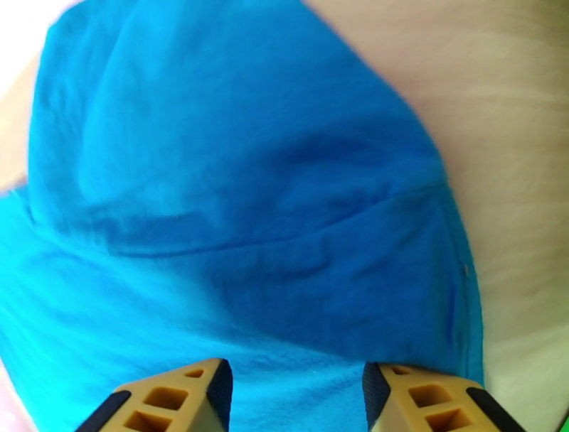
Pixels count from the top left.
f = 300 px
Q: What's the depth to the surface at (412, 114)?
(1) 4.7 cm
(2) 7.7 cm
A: 2
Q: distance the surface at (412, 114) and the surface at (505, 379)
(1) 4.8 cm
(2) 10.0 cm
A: 2
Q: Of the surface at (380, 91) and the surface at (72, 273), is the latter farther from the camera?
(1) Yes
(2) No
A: 1
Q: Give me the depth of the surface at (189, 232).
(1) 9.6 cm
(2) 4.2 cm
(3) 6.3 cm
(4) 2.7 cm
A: 1
